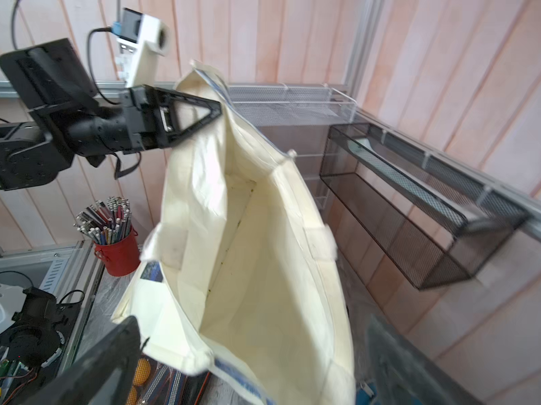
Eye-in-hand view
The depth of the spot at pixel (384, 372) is 8.5 centimetres.
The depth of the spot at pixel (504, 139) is 39.3 centimetres.
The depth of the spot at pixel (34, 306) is 38.4 centimetres.
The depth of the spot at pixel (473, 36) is 42.2 centimetres.
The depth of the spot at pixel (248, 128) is 27.1 centimetres.
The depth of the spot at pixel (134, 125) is 25.1 centimetres.
